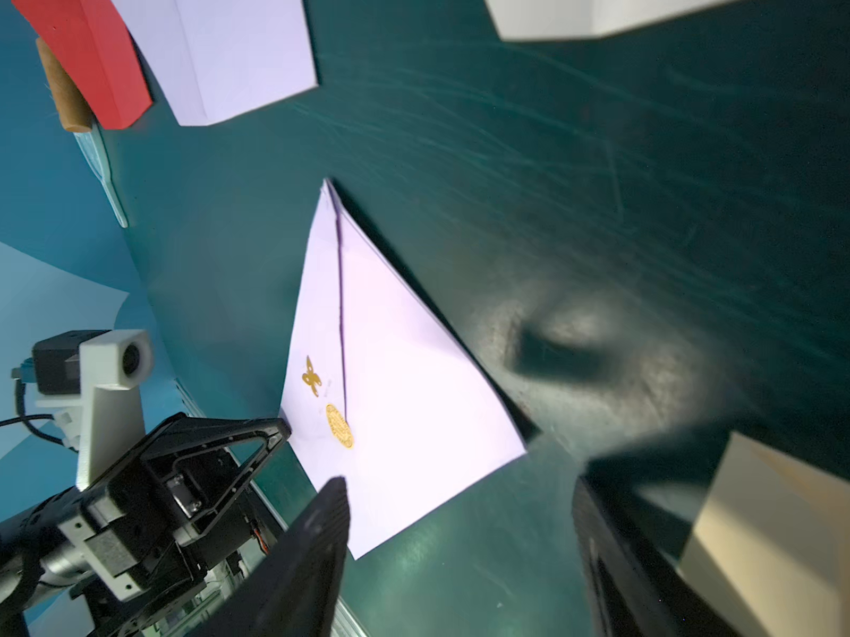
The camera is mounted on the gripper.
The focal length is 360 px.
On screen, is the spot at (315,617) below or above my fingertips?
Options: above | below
below
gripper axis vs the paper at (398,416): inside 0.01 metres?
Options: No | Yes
No
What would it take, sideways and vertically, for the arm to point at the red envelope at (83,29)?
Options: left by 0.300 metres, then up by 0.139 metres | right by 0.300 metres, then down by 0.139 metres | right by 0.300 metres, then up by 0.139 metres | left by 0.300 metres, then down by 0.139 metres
left by 0.300 metres, then up by 0.139 metres
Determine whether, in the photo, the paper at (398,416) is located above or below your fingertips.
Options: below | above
above
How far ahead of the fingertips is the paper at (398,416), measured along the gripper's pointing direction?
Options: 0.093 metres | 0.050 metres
0.050 metres
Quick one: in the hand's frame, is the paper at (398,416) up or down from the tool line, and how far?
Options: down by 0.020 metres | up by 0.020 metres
down by 0.020 metres
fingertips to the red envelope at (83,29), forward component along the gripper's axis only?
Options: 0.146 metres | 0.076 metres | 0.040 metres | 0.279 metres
0.279 metres
